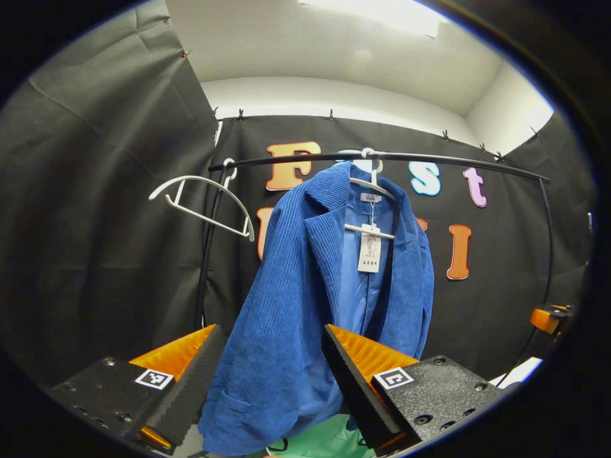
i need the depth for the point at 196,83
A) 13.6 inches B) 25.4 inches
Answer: B) 25.4 inches
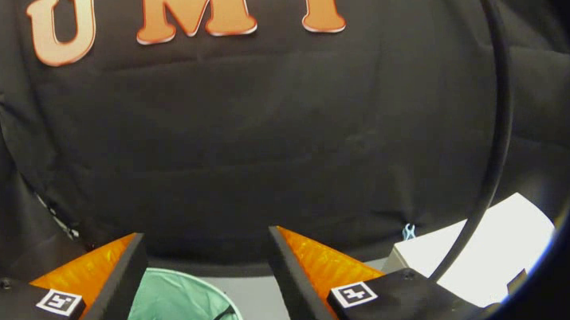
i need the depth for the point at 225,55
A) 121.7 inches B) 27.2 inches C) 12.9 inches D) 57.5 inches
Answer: B) 27.2 inches
